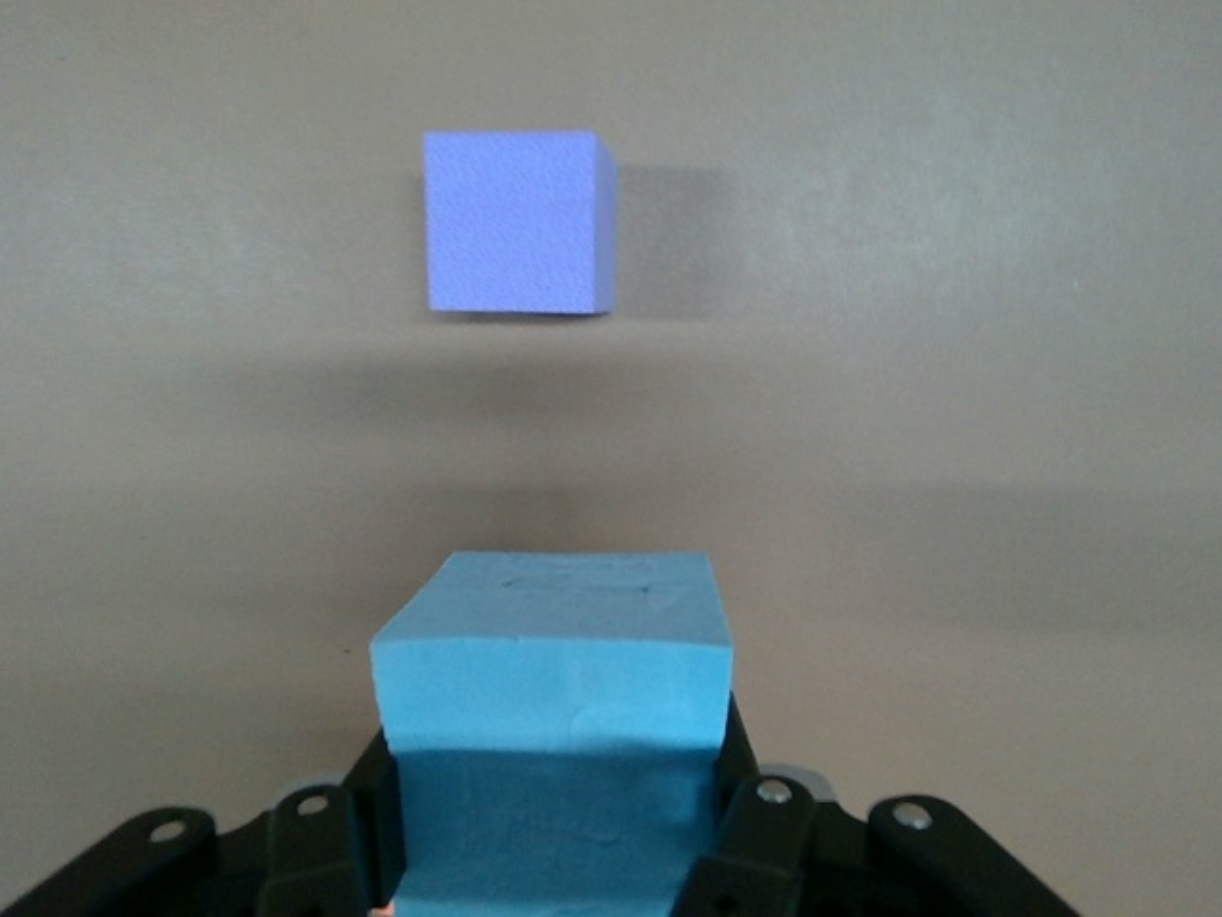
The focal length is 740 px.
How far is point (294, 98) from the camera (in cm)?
31.2
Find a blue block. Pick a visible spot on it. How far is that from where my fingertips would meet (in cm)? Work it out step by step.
Where the fingertips would meet: pixel (566, 730), depth ≈ 16.4 cm
Blue block: pixel (520, 205), depth ≈ 25.3 cm
Forward = object depth - fingertip depth = 25.3 - 16.4 = 8.9 cm
Right of the fingertips ≈ -2.2 cm
Down from the fingertips ≈ -14.8 cm
Distance = √(forward² + right² + down²) = √(8.9² + (-2.2)² + (-14.8)²) = 17.4 cm
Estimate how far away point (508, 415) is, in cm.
33.1
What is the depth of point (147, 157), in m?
0.324
